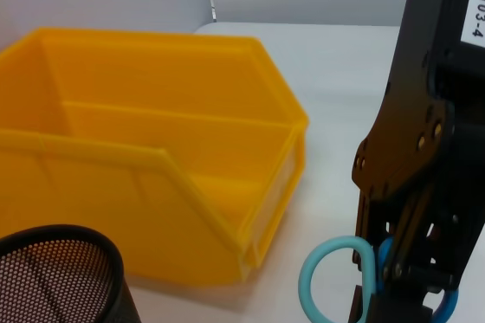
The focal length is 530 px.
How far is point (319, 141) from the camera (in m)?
0.470
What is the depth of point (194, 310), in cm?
33.5
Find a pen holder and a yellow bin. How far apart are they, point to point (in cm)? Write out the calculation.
Pen holder: at (57, 302), depth ≈ 27.4 cm
Yellow bin: at (158, 140), depth ≈ 43.0 cm
Gap in the image plane ≈ 10.2 cm
Depth gap = 43.0 - 27.4 = 15.6 cm
Straight-line distance = sqrt(gap in the image plane^2 + depth gap^2) = sqrt(10.2^2 + 15.6^2) = 18.6 cm
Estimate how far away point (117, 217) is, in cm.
31.4
